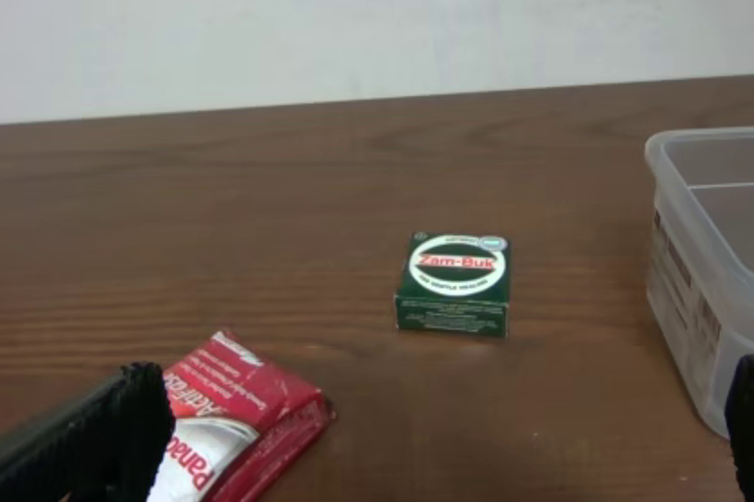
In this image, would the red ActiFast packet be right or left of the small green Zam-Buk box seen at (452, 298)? Left.
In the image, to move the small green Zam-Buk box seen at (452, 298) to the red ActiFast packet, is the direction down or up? Down.
